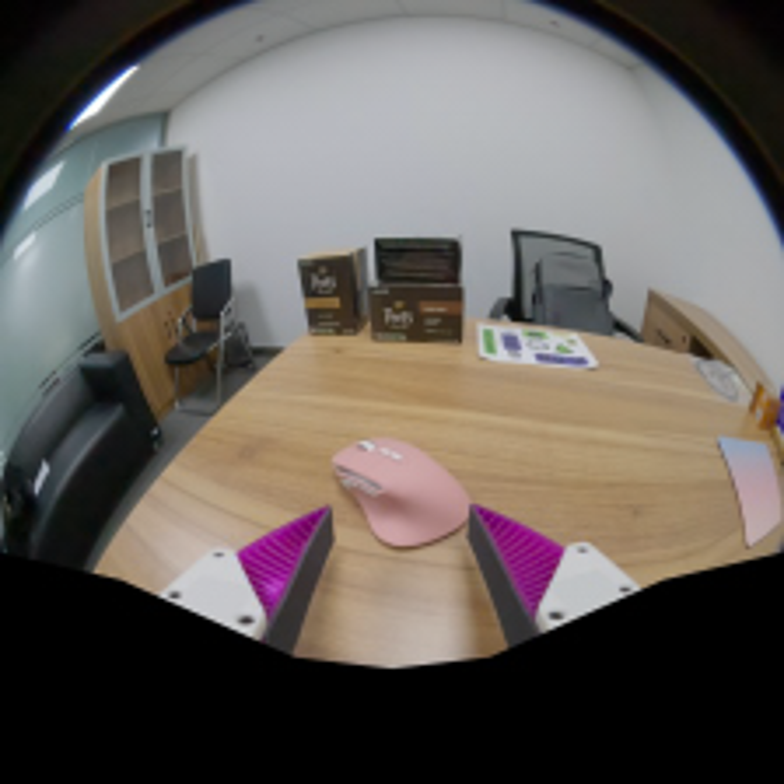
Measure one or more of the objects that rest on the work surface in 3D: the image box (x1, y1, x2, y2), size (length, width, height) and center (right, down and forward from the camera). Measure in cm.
pink computer mouse: [332, 438, 469, 546], [9.9, 7.3, 4.3], [0.8, 7.6, 23.5] cm

